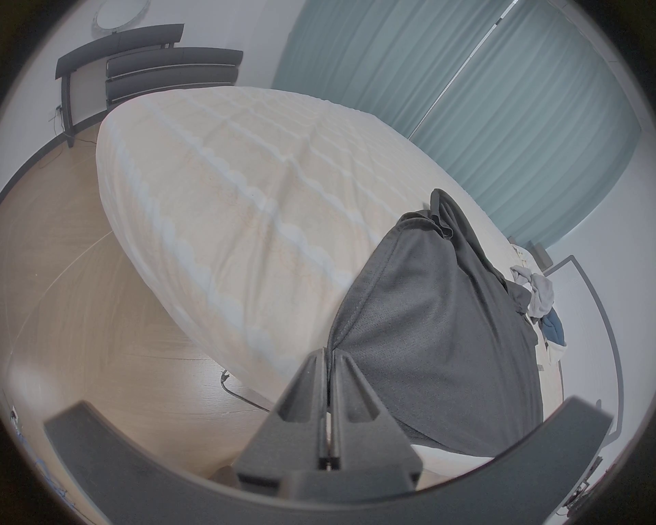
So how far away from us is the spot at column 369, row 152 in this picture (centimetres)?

approx. 34.5 centimeters

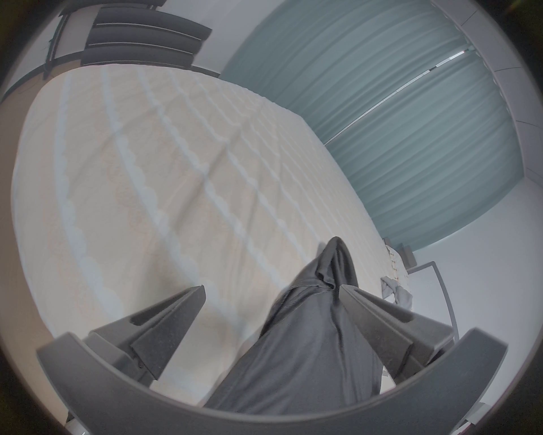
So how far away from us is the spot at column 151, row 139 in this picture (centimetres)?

approx. 13.7 centimeters

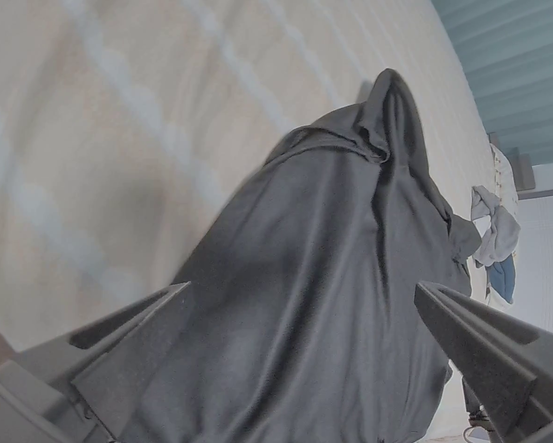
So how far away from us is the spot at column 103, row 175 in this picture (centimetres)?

approx. 10.7 centimeters

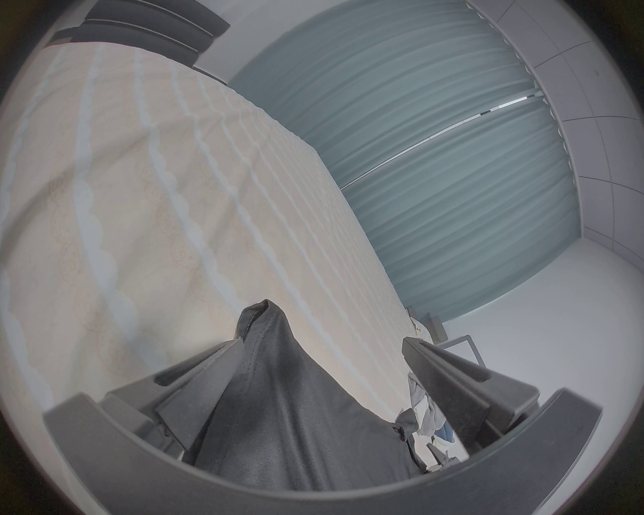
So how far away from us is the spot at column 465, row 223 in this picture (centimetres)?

approx. 117.8 centimeters

